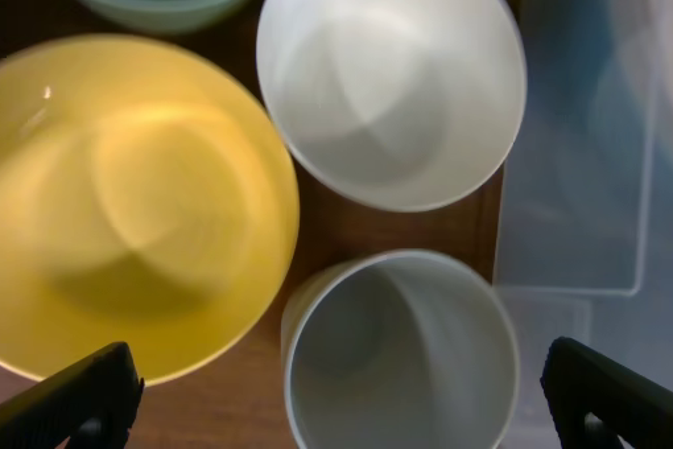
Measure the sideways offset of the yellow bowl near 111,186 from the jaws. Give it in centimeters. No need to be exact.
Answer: 10 to the left
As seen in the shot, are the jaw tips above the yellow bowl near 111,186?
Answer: no
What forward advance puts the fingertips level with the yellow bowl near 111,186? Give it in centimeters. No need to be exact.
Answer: 10
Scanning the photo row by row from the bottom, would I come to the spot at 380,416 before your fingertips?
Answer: yes
